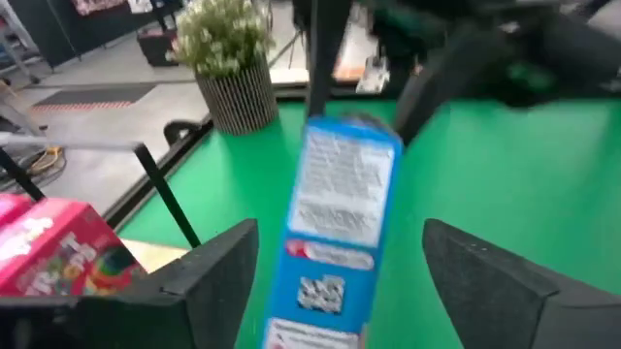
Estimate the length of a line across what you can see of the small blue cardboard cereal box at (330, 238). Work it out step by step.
Real span ≈ 4.0 cm
Edges: (284, 229), (381, 249)
Span in the image = √((381 - 284)² + (249 - 229)²) = 99 px
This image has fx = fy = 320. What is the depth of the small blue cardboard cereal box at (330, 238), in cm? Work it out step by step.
Distance = focal length · real span / span in the image = 320 · 4.0 / 99 = 12.9 cm
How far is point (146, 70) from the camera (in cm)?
384.9
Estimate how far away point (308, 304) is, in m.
0.126
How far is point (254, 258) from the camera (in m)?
0.101
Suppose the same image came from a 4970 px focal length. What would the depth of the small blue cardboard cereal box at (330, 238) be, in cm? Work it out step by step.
Distance = focal length · real span / span in the image = 4970 · 4.0 / 99 = 200.8 cm
